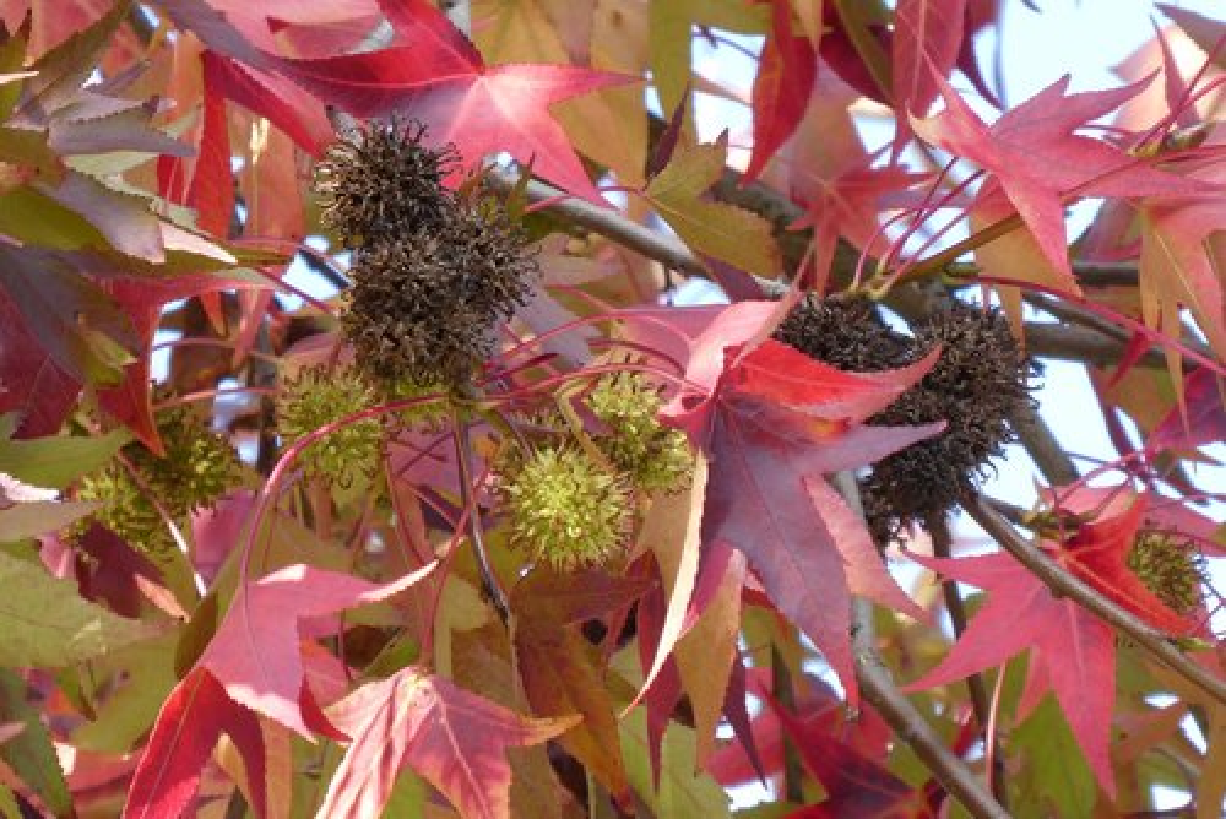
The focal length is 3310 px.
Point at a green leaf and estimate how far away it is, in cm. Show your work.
Location: (712, 217)
Opposite edges: (668, 165), (771, 275)
Span in the image = √((771 - 668)² + (275 - 165)²) = 151 px
Actual span ≈ 3.4 cm
Distance from the camera = focal length · actual span / span in the image = 3310 · 3.4 / 151 = 74.5 cm
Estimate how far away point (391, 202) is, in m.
0.696
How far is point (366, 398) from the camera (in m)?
0.710
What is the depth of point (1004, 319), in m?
0.778
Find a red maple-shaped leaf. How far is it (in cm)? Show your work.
Location: (790, 464)
Opposite edges: (741, 302), (854, 700)
Span in the image = √((854 - 741)² + (700 - 302)²) = 414 px
Actual span ≈ 8.2 cm
Distance from the camera = focal length · actual span / span in the image = 3310 · 8.2 / 414 = 65.6 cm
